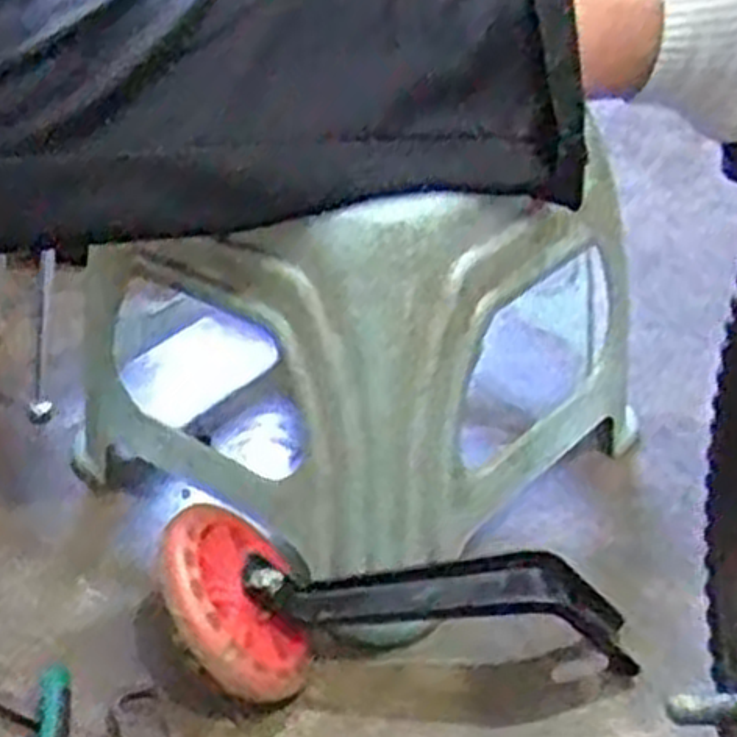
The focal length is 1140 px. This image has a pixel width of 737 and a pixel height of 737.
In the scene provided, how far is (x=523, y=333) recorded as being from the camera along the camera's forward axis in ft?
2.68

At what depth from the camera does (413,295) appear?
53.6cm

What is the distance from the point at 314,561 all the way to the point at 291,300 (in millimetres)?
140

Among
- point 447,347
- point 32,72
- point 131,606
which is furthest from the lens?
point 131,606

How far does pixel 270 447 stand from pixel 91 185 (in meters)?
0.30

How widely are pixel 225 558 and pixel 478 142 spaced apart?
0.775 ft

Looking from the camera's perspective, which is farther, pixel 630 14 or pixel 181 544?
pixel 630 14

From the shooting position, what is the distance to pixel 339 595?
57.1 cm

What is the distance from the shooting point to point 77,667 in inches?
21.76

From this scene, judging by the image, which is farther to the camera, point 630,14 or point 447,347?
point 630,14

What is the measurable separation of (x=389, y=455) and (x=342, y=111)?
0.17 meters

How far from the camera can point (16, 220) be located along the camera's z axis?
1.628 feet

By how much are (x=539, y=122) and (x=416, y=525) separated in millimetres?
205

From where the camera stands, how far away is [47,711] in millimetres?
529

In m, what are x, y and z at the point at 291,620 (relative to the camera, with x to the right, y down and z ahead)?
(-0.038, 0.125, 0.555)

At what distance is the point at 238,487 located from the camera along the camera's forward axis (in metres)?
0.60

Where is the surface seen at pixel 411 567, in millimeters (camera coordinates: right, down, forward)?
(22, 102, 582)

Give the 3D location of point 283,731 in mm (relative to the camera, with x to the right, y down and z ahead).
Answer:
(-41, 178, 547)

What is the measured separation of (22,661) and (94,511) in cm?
13.3

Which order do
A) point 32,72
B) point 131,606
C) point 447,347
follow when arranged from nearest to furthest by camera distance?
point 32,72, point 447,347, point 131,606

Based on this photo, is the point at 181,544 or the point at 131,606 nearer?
the point at 181,544

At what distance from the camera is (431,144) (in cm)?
56.4

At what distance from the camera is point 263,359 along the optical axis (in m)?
0.98
